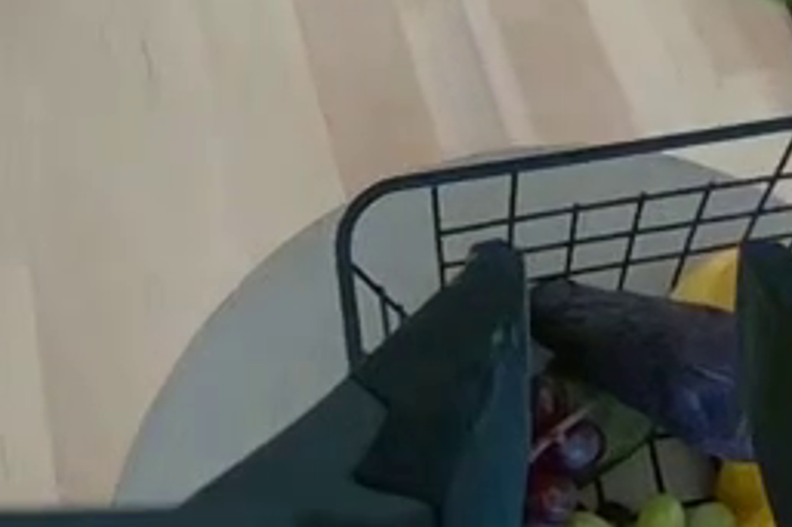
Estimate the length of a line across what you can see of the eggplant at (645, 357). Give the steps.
Physical size ≈ 4.0 cm
Edge pixels: (634, 408), (660, 297)
Size in the image = sqrt((660 - 634)^2 + (408 - 297)^2) = 114 px
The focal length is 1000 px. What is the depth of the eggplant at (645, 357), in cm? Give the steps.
Depth = focal length * physical size / size in the image = 1000 * 4.0 / 114 = 35.1 cm
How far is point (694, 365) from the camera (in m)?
0.318
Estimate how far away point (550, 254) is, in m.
0.452
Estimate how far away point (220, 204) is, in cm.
45.5
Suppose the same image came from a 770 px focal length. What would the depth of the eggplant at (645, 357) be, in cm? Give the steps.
Depth = focal length * physical size / size in the image = 770 * 4.0 / 114 = 27.0 cm
